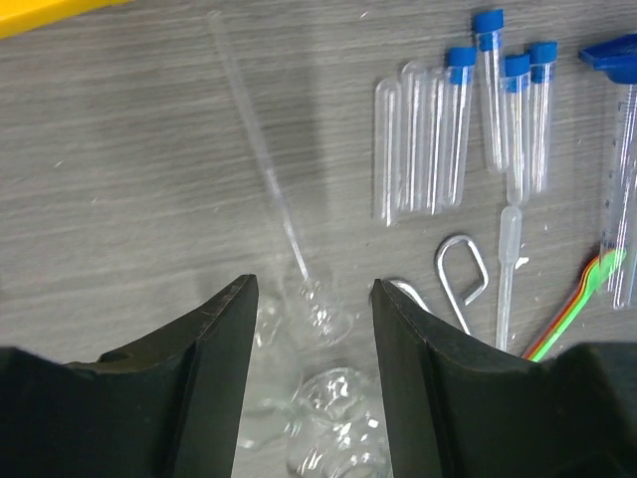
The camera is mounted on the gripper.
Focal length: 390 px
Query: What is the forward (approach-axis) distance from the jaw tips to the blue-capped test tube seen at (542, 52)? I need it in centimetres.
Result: The approach depth from the fingertips to the blue-capped test tube seen at (542, 52) is about 11.8 centimetres.
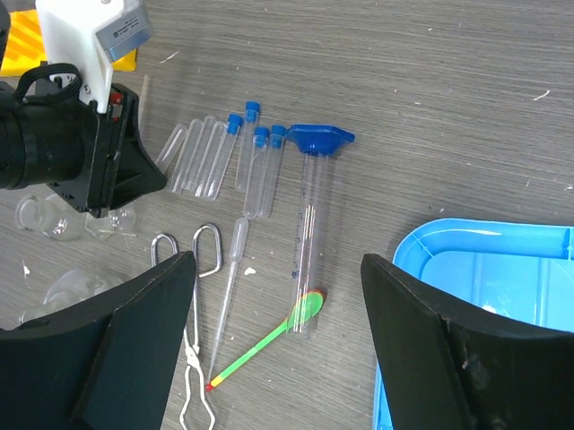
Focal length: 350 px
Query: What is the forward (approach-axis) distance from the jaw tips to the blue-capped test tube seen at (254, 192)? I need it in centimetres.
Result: The approach depth from the fingertips to the blue-capped test tube seen at (254, 192) is about 14.3 centimetres.
